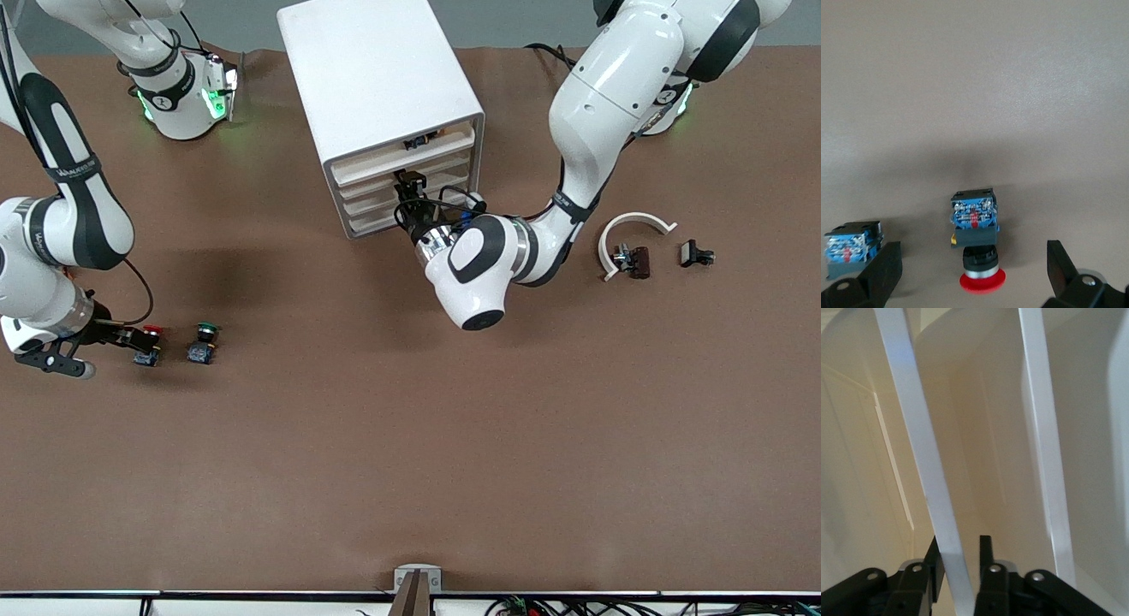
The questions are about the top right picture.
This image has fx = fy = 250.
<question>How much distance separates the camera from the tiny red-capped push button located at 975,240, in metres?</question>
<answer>0.197 m</answer>
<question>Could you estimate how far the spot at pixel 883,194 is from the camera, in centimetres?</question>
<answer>22.7 cm</answer>
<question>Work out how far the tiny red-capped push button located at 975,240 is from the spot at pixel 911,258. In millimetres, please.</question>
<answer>75 mm</answer>
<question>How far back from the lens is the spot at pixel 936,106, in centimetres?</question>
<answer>21.2 cm</answer>
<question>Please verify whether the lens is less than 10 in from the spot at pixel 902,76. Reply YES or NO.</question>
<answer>YES</answer>
